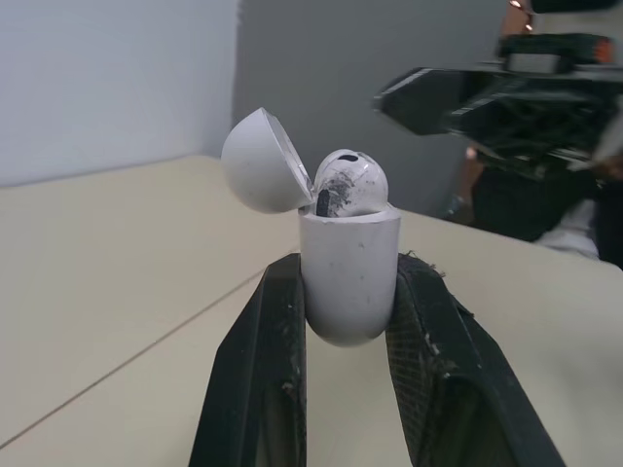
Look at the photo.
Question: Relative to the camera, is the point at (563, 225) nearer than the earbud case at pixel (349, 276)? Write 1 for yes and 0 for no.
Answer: 0

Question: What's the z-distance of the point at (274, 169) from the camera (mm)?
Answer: 74 millimeters or so.

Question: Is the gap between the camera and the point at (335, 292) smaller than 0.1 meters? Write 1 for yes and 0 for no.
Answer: 1

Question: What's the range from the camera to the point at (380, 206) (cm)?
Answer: About 7.6 centimeters.

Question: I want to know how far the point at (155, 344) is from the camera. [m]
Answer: Approximately 0.279 meters.

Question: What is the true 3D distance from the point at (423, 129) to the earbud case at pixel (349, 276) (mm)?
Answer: Somewhere around 105 millimeters.

